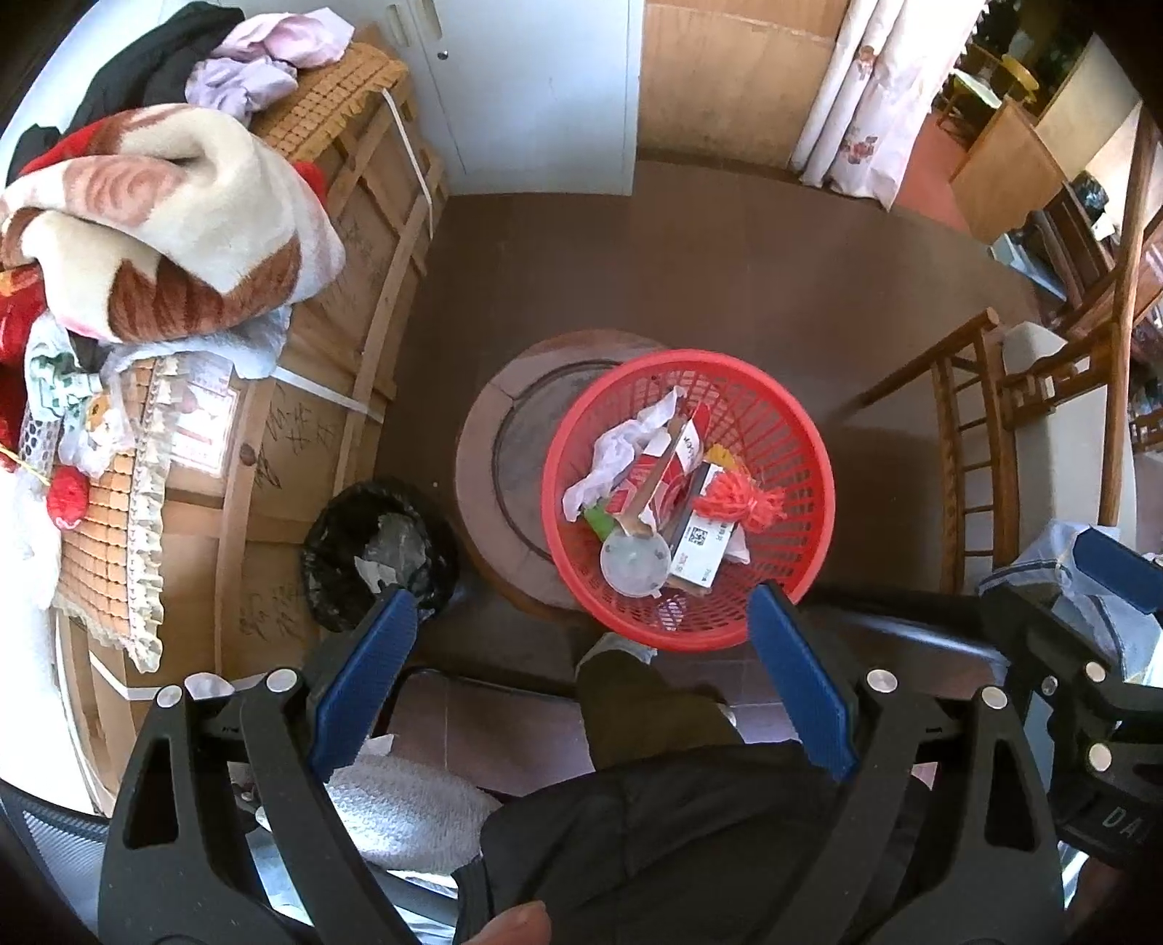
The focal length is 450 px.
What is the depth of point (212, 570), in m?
0.413
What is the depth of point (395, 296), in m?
0.818
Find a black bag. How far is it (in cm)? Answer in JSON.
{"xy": [421, 549], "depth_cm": 66.7}
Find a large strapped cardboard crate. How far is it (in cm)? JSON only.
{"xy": [248, 467], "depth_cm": 46.9}
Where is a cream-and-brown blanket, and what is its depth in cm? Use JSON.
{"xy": [236, 244], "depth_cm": 27.3}
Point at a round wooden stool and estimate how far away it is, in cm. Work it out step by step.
Pixel: (510, 424)
Edge pixels: (498, 589), (580, 332)
Span in the image = sqrt((580 - 498)^2 + (589 - 332)^2) = 270 px
Real span ≈ 31.4 cm
Distance from the camera = focal length * real span / span in the image = 450 * 31.4 / 270 = 52.3 cm
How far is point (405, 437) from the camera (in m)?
0.917
